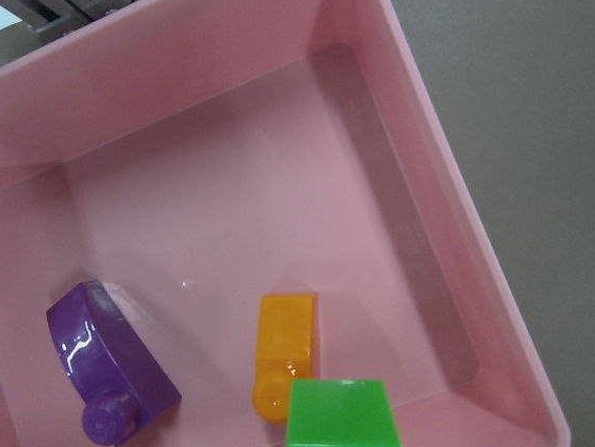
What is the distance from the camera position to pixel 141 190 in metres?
0.324

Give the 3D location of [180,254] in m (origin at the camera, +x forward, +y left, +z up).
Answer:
(0.317, 0.076, -0.020)

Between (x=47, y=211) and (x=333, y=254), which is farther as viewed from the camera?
(x=47, y=211)

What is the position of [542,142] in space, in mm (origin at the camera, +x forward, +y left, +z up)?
(285, -144, 47)

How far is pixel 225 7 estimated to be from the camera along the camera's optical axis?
242mm

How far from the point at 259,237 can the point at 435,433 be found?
0.493 feet

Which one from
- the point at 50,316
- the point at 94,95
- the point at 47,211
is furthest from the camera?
the point at 47,211

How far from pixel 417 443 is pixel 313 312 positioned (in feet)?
0.286

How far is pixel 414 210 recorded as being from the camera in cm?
29.4

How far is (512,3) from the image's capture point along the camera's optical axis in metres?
0.292

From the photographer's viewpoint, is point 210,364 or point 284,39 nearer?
point 284,39

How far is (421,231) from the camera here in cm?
29.3

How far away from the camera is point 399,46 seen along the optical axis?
0.203 metres

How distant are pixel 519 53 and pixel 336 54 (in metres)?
0.109

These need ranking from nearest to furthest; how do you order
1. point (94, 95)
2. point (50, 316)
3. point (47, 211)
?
point (94, 95), point (50, 316), point (47, 211)

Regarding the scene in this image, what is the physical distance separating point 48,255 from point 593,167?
1.144 ft

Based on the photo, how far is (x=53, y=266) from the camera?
0.331 meters

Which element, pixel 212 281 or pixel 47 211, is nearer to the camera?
pixel 212 281

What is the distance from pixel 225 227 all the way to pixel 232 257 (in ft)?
0.064

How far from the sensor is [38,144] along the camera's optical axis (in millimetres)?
304

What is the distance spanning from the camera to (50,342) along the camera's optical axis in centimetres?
32.9

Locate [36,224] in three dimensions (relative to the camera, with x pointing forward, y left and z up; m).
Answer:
(0.335, 0.180, -0.001)

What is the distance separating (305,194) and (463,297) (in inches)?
4.39
